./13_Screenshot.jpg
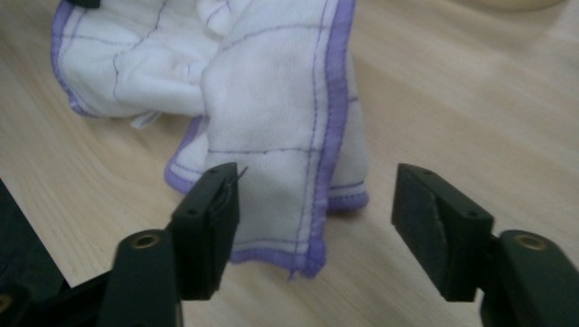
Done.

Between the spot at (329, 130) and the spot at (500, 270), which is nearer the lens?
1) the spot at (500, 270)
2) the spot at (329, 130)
1) the spot at (500, 270)

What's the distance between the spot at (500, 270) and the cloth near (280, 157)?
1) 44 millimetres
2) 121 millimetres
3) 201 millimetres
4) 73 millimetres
4) 73 millimetres

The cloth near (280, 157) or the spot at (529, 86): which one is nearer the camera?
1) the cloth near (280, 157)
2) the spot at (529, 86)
1) the cloth near (280, 157)

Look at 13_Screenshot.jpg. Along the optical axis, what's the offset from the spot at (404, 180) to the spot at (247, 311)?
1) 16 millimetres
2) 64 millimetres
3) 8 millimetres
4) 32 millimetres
4) 32 millimetres

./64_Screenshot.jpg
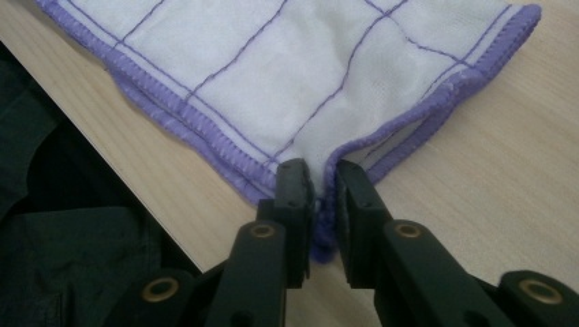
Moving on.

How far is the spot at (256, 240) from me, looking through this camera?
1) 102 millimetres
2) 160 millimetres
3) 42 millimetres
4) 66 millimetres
4) 66 millimetres

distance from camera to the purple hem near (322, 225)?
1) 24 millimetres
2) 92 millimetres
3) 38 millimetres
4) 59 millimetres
2) 92 millimetres

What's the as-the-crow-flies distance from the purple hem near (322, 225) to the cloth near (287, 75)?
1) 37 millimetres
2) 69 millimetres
2) 69 millimetres

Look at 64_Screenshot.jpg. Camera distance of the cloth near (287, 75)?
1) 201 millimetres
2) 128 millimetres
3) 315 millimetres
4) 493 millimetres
2) 128 millimetres

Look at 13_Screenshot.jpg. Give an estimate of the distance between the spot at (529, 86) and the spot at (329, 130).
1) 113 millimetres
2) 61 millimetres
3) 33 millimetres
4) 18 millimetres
1) 113 millimetres

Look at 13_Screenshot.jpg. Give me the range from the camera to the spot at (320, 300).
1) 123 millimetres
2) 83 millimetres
1) 123 millimetres

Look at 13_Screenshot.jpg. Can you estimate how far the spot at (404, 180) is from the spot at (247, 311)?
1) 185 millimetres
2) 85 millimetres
2) 85 millimetres

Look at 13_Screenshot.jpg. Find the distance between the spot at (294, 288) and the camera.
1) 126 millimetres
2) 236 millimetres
1) 126 millimetres

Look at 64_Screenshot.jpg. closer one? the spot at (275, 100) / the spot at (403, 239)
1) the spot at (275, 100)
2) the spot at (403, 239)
2) the spot at (403, 239)

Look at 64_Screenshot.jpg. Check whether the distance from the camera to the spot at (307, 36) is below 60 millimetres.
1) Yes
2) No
2) No

